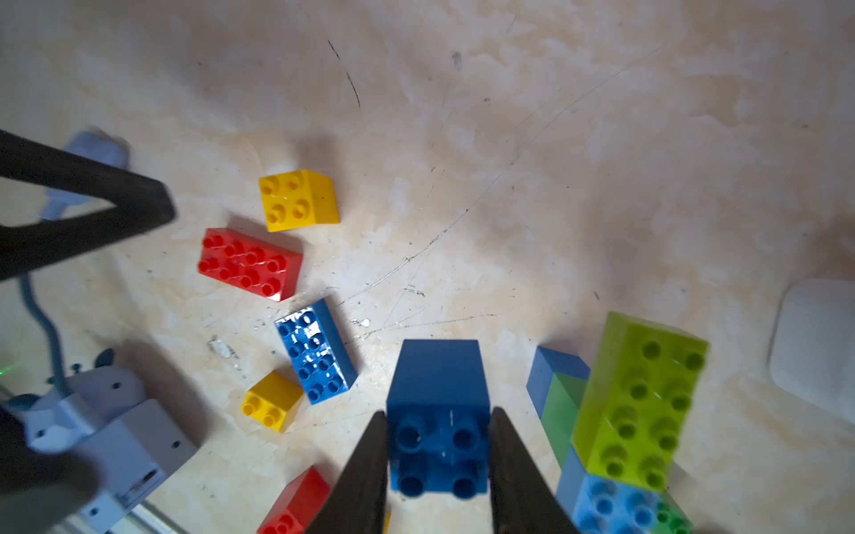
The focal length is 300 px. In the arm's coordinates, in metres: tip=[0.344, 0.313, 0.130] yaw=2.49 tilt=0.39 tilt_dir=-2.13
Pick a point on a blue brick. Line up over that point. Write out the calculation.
Blue brick: at (439, 416)
Spot straight below the gripper: (432, 432)
Gap right in the image ≈ 0.002 m
Gap up in the image ≈ 0.008 m
Image right, in the arm's axes = (cos(yaw), sin(yaw)) = (cos(2.49), sin(2.49)) = (-0.795, 0.606)
Image up, in the arm's axes = (-sin(yaw), cos(yaw)) = (-0.606, -0.795)
Move = gap right × image right + gap up × image up = 0.002 × (-0.795, 0.606) + 0.008 × (-0.606, -0.795) = (-0.006, -0.005) m
Target = tip + move = (0.344, 0.313) + (-0.006, -0.005) = (0.338, 0.308) m
Length of the move = √((-0.006)² + (-0.005)²) = 0.008 m
Lined up before moving (within 0.02 m)? 0.008 < 0.02, so yes
